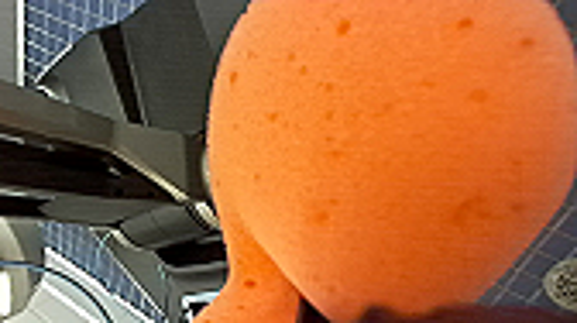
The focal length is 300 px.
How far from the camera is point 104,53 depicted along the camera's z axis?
18.89 inches

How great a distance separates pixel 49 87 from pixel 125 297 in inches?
30.28

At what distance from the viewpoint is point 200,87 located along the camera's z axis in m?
0.45

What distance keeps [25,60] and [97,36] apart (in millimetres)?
698

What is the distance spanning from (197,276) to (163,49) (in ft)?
1.20

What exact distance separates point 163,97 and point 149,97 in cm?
3.1

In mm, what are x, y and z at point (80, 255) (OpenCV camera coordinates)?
(-722, 332, 1079)

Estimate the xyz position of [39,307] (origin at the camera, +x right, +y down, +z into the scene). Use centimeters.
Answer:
(-78.9, 47.0, 97.4)

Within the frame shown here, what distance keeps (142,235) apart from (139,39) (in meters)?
0.33

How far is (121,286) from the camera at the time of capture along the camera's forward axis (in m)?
1.01

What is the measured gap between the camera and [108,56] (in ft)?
1.58

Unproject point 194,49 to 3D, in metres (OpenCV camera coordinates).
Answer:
(-0.130, -0.173, 0.452)

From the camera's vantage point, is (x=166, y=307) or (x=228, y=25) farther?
(x=166, y=307)

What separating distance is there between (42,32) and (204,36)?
76.5 centimetres

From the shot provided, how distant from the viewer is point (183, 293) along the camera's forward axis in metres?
0.49

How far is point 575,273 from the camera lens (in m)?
0.57

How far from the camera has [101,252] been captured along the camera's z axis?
1.03 meters

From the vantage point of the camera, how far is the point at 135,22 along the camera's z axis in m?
0.50

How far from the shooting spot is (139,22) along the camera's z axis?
497 millimetres
